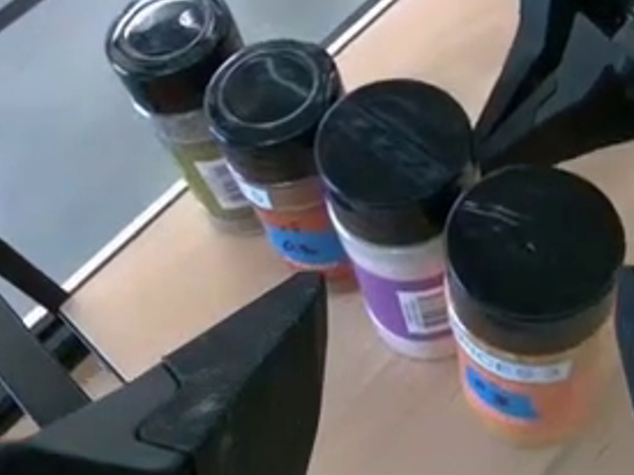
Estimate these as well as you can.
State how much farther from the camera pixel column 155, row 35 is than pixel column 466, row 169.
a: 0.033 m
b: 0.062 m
b
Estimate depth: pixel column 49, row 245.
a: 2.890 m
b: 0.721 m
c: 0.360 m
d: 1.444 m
d
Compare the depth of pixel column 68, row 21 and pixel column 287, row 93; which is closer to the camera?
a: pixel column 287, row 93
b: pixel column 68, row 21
a
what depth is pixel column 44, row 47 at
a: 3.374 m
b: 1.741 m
b
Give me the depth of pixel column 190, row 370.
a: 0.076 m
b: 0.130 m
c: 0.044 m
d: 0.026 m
a
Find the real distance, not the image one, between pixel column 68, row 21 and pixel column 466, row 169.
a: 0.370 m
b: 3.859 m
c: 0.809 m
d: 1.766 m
d
